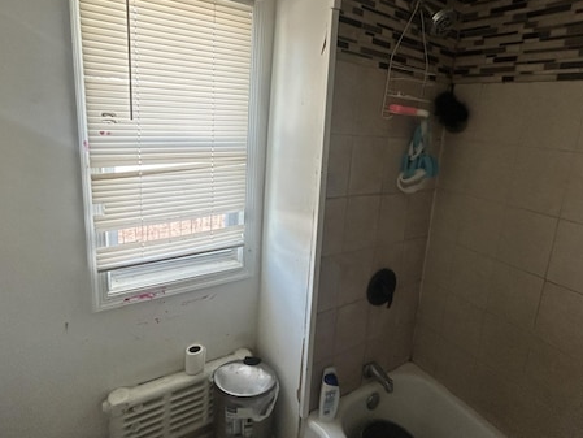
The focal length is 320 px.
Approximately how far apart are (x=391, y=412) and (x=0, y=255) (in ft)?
5.43

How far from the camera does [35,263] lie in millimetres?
1188

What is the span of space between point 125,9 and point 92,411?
58.3 inches

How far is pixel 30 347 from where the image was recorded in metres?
1.26

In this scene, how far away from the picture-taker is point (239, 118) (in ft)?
4.47

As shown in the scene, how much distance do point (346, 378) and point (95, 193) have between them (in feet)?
4.10

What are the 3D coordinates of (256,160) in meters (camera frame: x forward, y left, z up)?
(1.44, 0.14, 0.27)

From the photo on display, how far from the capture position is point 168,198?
4.38 ft

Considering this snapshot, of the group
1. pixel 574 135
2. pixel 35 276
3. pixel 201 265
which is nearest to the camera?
pixel 574 135

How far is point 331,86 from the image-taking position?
3.43 feet

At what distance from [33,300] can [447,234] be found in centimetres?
160

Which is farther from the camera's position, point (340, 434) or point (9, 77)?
point (340, 434)

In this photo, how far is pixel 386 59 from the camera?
44.6 inches

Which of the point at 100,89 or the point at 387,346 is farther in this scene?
the point at 387,346

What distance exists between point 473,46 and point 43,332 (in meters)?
1.96

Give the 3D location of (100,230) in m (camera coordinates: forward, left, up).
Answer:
(1.25, 0.66, -0.03)

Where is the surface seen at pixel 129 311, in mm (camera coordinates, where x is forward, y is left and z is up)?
(1387, 610, -344)

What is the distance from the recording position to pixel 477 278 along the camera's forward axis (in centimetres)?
135

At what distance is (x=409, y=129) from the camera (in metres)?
1.27

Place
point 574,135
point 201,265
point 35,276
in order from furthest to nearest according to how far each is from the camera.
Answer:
point 201,265 > point 35,276 > point 574,135

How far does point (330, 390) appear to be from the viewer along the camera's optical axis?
1.33m

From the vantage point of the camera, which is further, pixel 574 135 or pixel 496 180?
pixel 496 180

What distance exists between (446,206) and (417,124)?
421mm
